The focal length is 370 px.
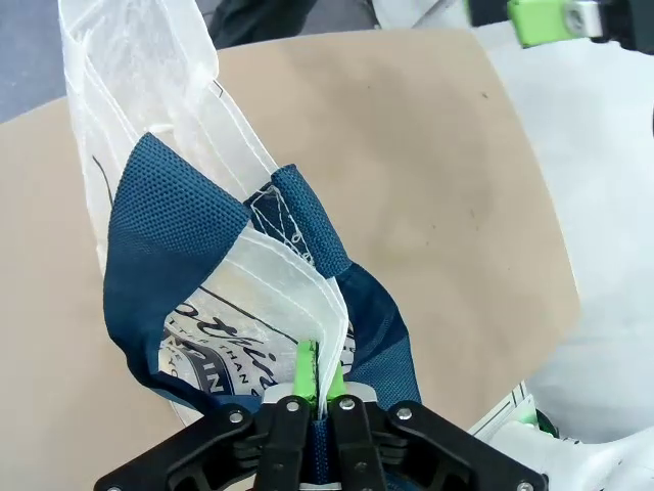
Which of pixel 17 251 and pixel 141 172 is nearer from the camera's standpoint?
pixel 141 172

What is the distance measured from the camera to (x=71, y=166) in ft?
1.088

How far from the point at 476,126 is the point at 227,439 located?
0.644 meters

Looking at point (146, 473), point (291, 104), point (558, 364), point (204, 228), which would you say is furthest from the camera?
point (558, 364)

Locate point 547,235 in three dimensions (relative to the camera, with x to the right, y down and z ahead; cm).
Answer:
(44.8, -3.5, 63.5)

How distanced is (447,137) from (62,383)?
2.025 feet

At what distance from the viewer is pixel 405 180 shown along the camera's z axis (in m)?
0.499

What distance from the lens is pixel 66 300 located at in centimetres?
31.5

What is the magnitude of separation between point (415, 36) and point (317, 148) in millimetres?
326

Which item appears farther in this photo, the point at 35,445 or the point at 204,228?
the point at 35,445

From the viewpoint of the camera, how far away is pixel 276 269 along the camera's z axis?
0.444 feet

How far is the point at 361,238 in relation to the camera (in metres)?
0.455

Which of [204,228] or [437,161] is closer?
[204,228]

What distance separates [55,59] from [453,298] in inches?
64.41

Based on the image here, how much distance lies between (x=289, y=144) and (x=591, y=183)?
2.449 ft

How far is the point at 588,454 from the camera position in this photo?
524 millimetres

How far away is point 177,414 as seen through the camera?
0.341 metres

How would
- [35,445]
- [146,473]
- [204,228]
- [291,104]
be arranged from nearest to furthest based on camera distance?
[146,473]
[204,228]
[35,445]
[291,104]

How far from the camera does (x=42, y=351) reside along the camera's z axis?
295mm

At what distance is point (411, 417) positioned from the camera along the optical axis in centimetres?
9.9

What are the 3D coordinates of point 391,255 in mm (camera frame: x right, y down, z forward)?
(93, 2, 470)

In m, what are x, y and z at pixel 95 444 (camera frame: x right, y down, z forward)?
(-0.233, 0.198, 0.300)

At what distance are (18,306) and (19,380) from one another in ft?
0.255
